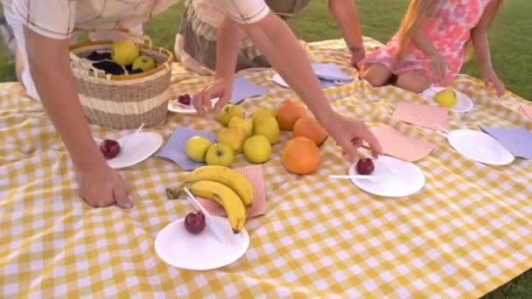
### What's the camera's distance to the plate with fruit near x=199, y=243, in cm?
153.0 cm.

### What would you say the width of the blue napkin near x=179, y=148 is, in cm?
It measures about 14.1 cm.

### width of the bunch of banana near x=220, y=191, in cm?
About 8.0 cm, judging by the image.

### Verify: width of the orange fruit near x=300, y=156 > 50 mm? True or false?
true

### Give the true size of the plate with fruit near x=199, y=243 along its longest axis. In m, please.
I'd guess 0.197 m.

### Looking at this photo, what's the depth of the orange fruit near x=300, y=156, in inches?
Roughly 70.0 in from the viewpoint.

